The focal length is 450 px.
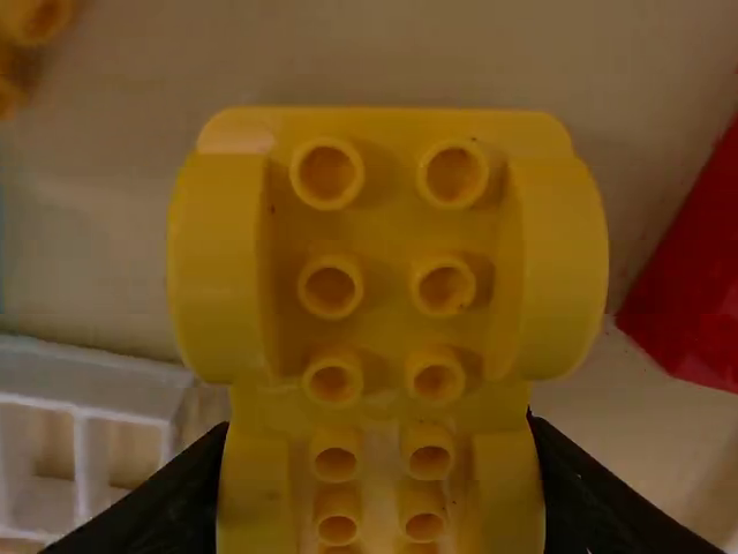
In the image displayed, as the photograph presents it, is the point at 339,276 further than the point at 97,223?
No

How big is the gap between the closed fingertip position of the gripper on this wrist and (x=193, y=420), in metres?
0.043

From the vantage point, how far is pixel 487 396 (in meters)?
0.073

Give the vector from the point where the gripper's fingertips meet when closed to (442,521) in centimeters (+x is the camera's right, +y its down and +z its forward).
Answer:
(1.1, 0.8, -1.5)

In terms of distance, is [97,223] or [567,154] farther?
[97,223]

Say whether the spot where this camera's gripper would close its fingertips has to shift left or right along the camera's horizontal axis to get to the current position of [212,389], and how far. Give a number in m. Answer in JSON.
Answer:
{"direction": "left", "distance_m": 0.037}

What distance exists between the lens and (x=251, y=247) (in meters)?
0.054

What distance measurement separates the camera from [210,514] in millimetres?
68

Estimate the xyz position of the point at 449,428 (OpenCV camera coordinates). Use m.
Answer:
(0.012, 0.024, 0.075)

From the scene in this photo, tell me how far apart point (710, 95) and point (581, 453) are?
66mm

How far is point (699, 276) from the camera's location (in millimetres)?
78

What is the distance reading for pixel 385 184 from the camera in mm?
61

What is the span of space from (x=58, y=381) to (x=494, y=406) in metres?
0.083

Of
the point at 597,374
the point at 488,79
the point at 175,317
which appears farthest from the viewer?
the point at 597,374

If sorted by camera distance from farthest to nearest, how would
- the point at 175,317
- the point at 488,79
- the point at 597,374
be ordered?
the point at 597,374
the point at 488,79
the point at 175,317

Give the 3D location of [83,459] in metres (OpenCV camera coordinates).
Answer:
(-0.060, 0.036, 0.091)

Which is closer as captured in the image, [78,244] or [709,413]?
[78,244]

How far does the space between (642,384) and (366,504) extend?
0.228 feet

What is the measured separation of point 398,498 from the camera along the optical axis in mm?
80

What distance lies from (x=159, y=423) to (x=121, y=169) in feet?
0.161

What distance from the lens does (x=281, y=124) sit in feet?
0.199

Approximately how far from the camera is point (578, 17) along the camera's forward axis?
0.074 metres

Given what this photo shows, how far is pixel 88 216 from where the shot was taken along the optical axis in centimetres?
8.4

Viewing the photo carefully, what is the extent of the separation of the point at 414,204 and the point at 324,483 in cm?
5.0

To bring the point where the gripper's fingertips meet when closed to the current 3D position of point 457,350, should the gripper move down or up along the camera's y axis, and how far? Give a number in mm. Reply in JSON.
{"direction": "up", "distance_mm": 24}

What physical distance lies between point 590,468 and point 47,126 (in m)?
0.107

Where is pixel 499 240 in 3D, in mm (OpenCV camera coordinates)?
(17, -6, 63)
